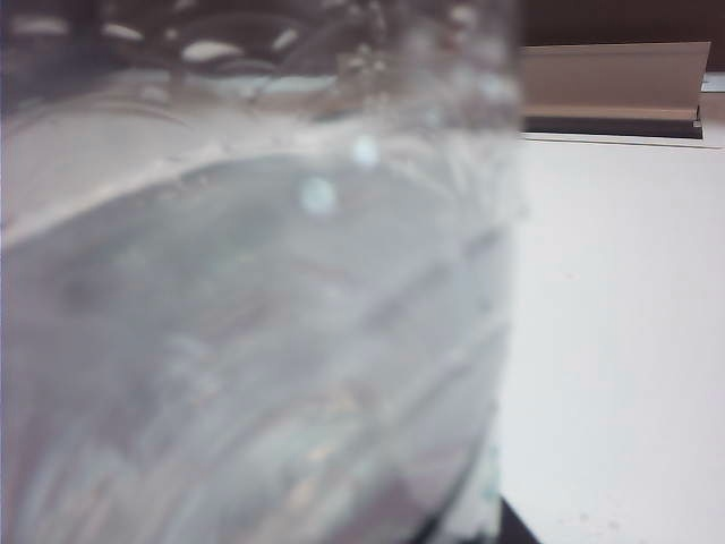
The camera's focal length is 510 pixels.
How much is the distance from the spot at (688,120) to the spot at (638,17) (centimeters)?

10.7 centimeters.

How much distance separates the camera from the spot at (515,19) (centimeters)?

51.9 centimeters.

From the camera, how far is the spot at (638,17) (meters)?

0.473 meters.

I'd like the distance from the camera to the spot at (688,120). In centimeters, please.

45.3 centimeters.

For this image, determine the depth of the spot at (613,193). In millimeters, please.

353 millimeters.

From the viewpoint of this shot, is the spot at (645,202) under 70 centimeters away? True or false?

True.

